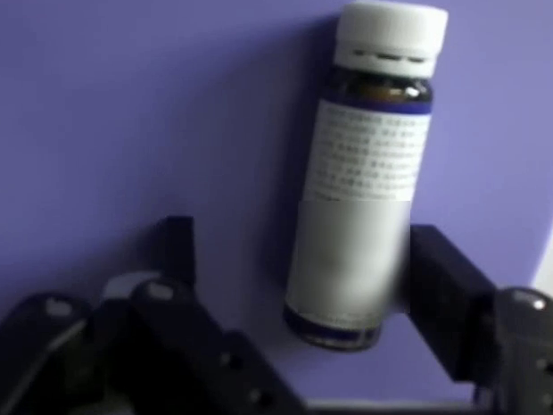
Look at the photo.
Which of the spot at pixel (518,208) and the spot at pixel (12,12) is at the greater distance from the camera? spot at pixel (518,208)
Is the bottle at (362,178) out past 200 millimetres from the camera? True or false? false
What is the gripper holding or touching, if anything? Its right jaw appears to be against or very near the bottle, but the left jaw is clear of it, so it isn't gripped.
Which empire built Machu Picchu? The Inca Empire
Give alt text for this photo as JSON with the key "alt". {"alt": "A small labelled bottle with a white cap on a purple surface, seen between the dark jaws of a gripper"}
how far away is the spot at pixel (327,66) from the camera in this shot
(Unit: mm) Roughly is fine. 156
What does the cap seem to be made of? The cap seems to be made of white plastic.
